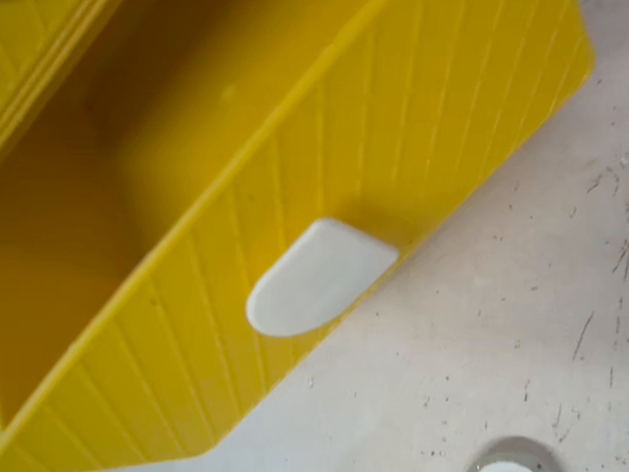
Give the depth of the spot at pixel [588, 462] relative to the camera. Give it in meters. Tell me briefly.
About 0.178 m.
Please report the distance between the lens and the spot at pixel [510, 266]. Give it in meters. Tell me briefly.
Approximately 0.221 m.
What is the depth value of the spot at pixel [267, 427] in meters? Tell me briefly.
0.290 m or so.
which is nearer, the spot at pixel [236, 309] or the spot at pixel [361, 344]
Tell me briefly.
Should be the spot at pixel [236, 309].
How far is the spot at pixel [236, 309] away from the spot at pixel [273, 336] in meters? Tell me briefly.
Roughly 0.012 m in a straight line.
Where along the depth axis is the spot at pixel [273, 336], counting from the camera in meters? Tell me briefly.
0.148 m or so.
